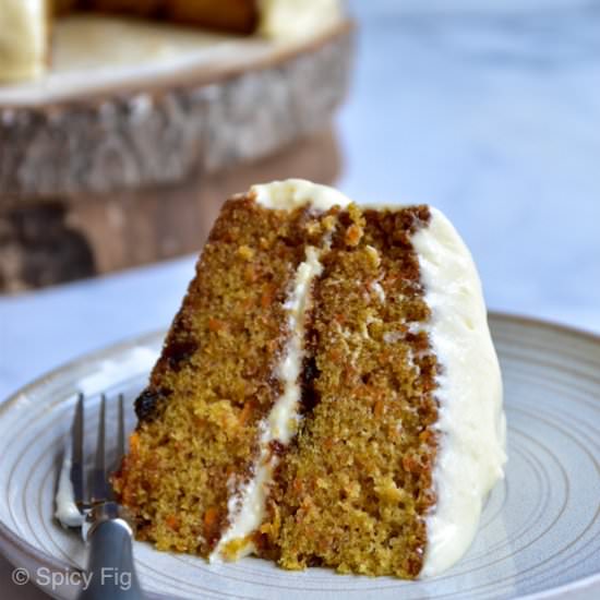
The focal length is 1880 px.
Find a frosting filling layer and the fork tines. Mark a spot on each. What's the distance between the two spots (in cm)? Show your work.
Frosting filling layer: at (274, 423), depth ≈ 50.1 cm
Fork tines: at (99, 458), depth ≈ 52.0 cm
Difference across the image ≈ 5.0 cm
Depth difference = 52.0 − 50.1 = 1.9 cm
Total distance = √(difference across the image² + depth difference²) = √(5.0² + 1.9²) = 5.3 cm
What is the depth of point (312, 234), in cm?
50.3
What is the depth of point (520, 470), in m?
0.521
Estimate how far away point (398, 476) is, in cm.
48.9
